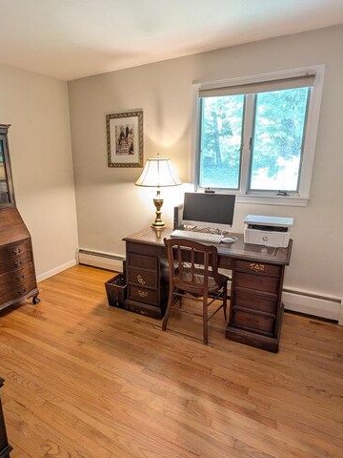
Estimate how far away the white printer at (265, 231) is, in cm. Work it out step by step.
Opposite edges: (243, 229), (290, 233)
True span ~ 36.0 cm
Span in the image = sqrt((290 - 243)**2 + (233 - 229)**2) = 47 px
Focal length ~ 290 px
Depth = focal length * true span / span in the image = 290 * 36.0 / 47 = 222.1 cm
